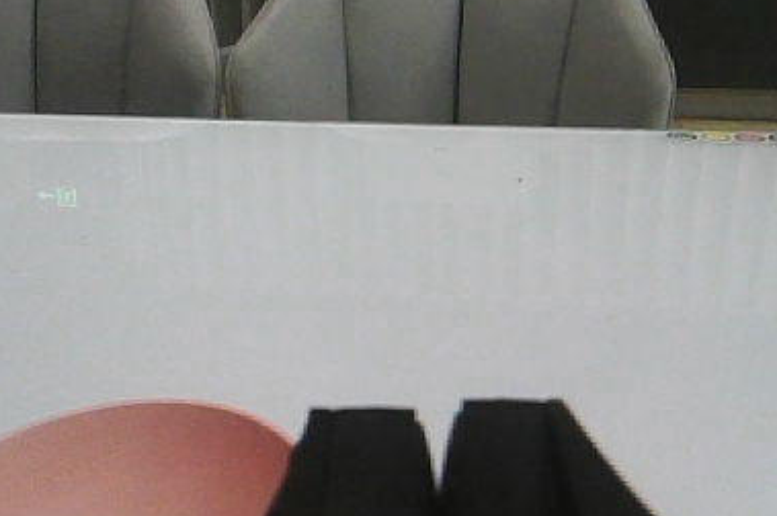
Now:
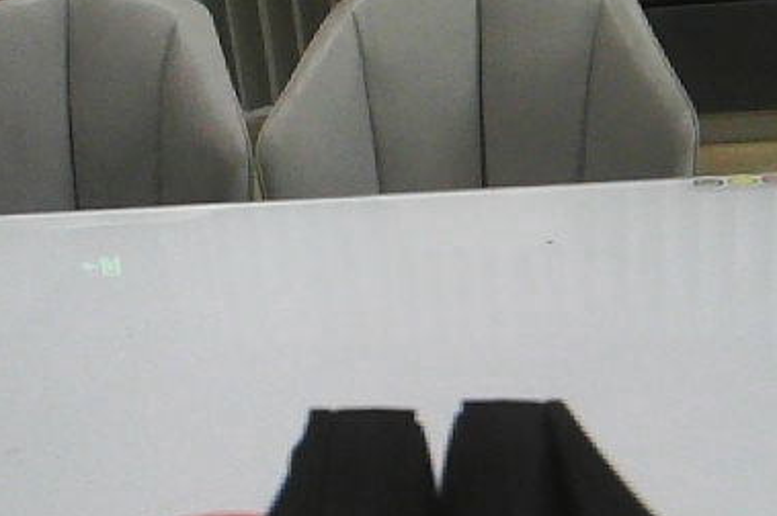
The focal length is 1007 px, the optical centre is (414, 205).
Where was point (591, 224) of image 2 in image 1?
[561, 164]
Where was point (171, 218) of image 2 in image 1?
[133, 127]
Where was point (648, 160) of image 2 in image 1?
[622, 112]
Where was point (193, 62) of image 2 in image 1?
out of view
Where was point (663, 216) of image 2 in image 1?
[634, 161]
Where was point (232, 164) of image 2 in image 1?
[201, 82]
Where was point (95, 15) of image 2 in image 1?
out of view
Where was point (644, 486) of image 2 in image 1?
[597, 413]
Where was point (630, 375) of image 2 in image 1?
[590, 309]
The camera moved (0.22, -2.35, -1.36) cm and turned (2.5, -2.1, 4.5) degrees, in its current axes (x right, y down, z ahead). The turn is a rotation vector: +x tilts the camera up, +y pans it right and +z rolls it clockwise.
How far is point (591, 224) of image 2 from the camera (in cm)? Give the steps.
In image 1: (561, 164)
Lens distortion: small
Without the rotation = (561, 164) rotated by (-2.5, 2.1, -4.5) degrees = (597, 195)
Shift in y = 195 − 224 = -29 px
Pixels from centre = 195 − 205 = -10 px
Depth = (focal length × move down − pixels from centre × move ahead) / shift = (1007 × (-2.35) − (-10) × (-1.36)) / (-29) = (-2366.45 − 13.6) / (-29) = -2380.05 / (-29) = 82.1 cm
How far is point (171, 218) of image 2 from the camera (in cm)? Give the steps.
In image 1: (133, 127)
Lens distortion: small
Without the rotation = (133, 127) rotated by (-2.5, 2.1, -4.5) degrees = (169, 192)
Shift in y = 192 − 218 = -26 px
Pixels from centre = 192 − 205 = -13 px
Depth = (focal length × move down − pixels from centre × move ahead) / shift = (1007 × (-2.35) − (-13) × (-1.36)) / (-26) = (-2366.45 − 17.68) / (-26) = -2384.13 / (-26) = 91.7 cm
